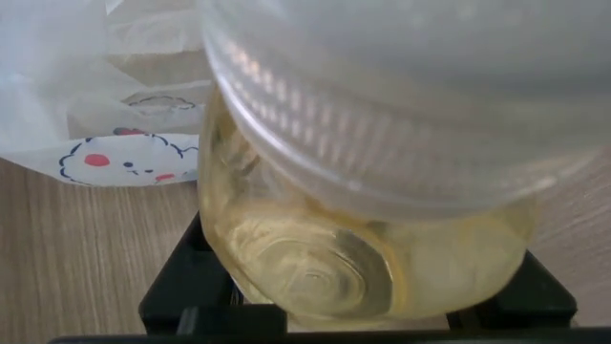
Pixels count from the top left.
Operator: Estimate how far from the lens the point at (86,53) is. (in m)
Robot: Estimated at 0.254m.
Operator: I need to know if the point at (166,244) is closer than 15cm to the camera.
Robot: no
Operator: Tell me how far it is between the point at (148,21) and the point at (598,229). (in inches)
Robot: They're about 19.6in apart.
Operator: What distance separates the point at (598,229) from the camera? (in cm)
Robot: About 30.2cm.
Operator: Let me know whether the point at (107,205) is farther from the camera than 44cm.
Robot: no
